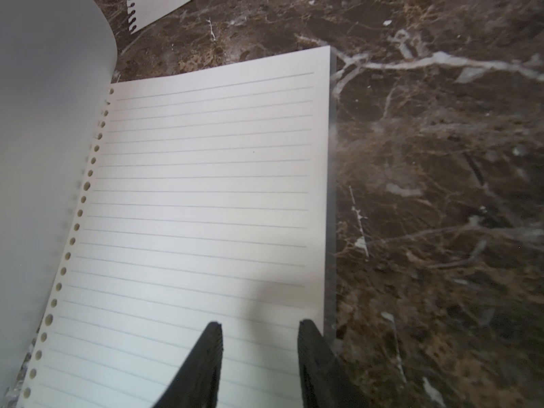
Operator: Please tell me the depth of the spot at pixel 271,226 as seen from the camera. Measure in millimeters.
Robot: About 125 mm.
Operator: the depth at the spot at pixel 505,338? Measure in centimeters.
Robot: About 9.5 cm.
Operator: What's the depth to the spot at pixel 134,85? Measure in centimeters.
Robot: About 18.2 cm.
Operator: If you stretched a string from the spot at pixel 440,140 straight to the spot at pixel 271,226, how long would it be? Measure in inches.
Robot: About 3.7 in.
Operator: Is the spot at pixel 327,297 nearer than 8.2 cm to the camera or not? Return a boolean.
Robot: False
